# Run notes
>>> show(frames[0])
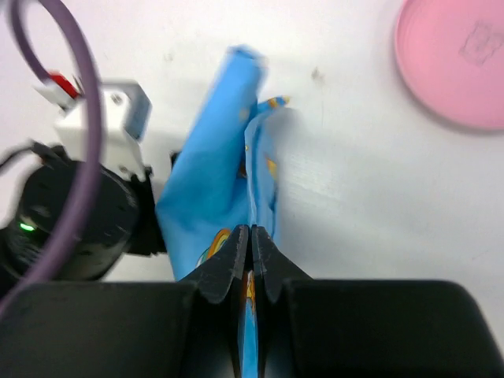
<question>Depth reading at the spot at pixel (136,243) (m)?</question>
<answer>0.285m</answer>
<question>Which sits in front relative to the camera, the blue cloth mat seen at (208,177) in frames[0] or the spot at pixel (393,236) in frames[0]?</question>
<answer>The blue cloth mat seen at (208,177) in frames[0]</answer>
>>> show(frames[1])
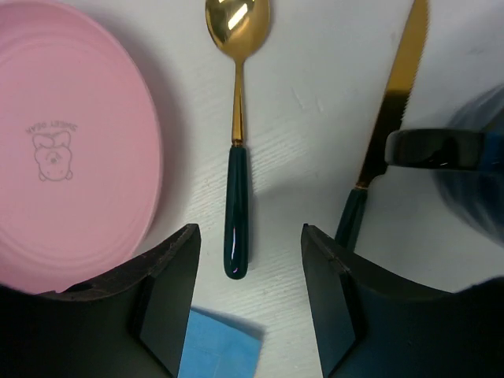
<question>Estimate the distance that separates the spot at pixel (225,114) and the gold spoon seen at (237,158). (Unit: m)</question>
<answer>0.030m</answer>
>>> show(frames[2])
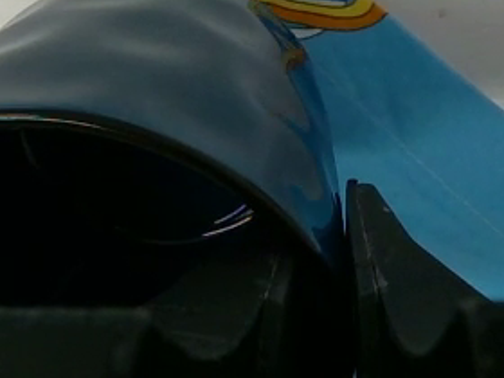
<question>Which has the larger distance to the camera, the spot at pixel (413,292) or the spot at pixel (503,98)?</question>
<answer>The spot at pixel (503,98)</answer>
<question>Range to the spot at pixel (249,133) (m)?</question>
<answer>0.111m</answer>
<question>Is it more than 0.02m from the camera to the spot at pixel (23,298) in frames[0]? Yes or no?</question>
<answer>Yes</answer>
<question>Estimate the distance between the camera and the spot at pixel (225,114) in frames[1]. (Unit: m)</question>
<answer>0.198m</answer>
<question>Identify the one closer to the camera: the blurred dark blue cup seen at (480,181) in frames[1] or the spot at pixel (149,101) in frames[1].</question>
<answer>The blurred dark blue cup seen at (480,181) in frames[1]</answer>
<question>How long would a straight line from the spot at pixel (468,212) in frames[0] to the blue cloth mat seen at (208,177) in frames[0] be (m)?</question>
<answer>0.298m</answer>
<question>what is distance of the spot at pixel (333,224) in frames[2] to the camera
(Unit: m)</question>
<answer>0.122m</answer>
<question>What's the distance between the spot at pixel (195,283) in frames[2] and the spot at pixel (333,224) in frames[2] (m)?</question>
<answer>0.037m</answer>
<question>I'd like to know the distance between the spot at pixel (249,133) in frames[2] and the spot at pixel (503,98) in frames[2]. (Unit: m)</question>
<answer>0.102m</answer>
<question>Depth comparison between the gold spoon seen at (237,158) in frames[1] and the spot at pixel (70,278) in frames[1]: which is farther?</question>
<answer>The spot at pixel (70,278) in frames[1]</answer>
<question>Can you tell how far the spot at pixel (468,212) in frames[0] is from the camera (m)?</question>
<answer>0.349m</answer>
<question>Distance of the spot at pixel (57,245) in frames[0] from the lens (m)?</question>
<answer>0.140m</answer>
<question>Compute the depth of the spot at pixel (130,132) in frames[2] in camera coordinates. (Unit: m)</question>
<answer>0.095m</answer>
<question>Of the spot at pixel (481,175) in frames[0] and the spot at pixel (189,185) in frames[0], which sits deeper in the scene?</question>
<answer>The spot at pixel (481,175) in frames[0]</answer>
